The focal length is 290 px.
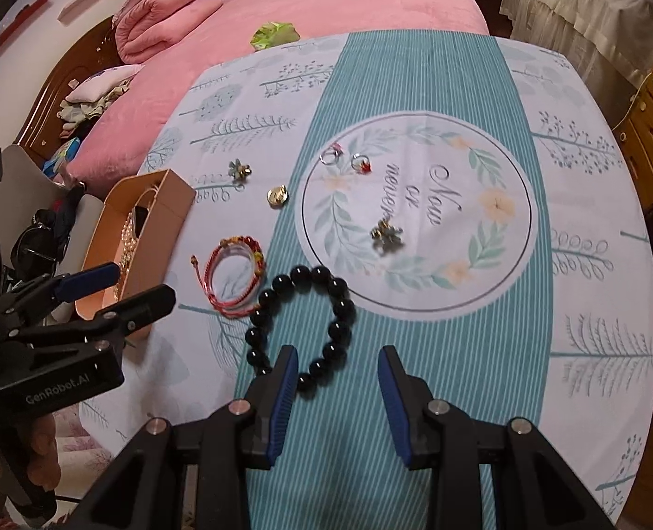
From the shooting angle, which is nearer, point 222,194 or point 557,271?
point 557,271

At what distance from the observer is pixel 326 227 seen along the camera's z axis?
0.745ft

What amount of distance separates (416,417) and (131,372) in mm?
300

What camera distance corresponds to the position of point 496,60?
25.2 cm

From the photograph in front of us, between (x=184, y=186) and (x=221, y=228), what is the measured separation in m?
0.073

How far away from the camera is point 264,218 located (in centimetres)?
24.8

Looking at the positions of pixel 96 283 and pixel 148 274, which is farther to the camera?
pixel 148 274

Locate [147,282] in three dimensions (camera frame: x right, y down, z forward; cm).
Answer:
(-17.8, 1.5, 24.2)

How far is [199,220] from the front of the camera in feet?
0.895

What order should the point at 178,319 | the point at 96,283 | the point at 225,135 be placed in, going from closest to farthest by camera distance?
the point at 96,283 < the point at 178,319 < the point at 225,135

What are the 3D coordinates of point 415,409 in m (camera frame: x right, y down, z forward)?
(0.027, 0.043, 0.075)

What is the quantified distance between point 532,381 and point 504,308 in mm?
57

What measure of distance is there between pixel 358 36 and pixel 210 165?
302mm

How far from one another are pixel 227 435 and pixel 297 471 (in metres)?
0.151

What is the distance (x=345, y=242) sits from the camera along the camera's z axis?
0.716ft

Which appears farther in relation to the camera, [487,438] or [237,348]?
[237,348]

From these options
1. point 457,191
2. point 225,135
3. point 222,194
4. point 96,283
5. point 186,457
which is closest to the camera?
point 186,457

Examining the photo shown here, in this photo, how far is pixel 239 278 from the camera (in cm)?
23.4

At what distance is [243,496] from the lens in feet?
0.144

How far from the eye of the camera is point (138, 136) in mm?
692

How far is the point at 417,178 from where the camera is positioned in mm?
220

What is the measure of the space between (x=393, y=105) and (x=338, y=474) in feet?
1.103

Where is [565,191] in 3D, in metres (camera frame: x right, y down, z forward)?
(0.210, -0.069, 0.179)
